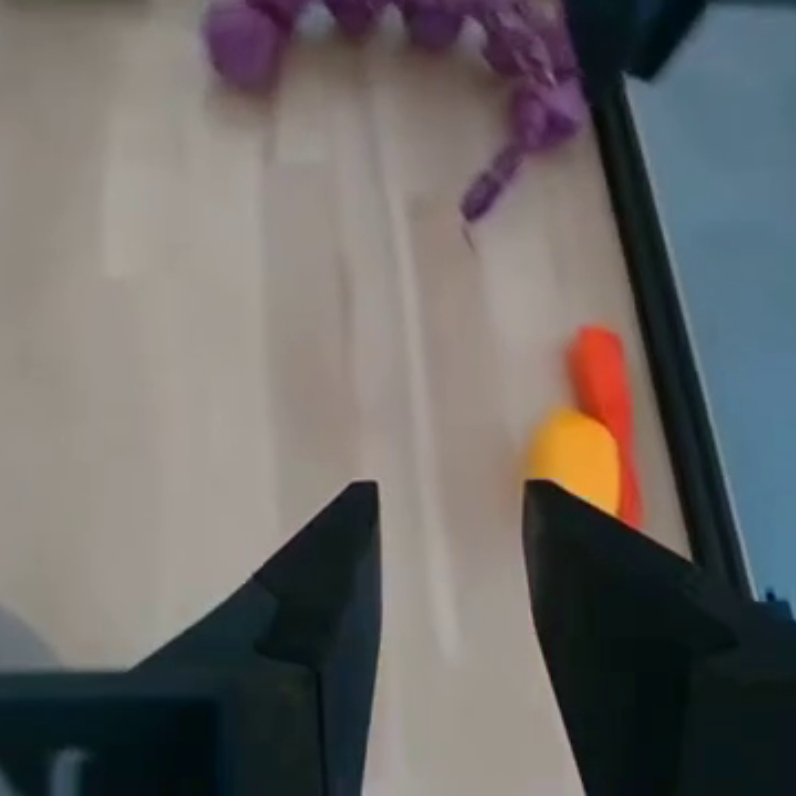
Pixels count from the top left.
Sideways direction for the yellow lemon to reach alignment with the gripper, in image terms: left.
On the horizontal axis of the image, the gripper is positioned relative to the orange carrot on the left.
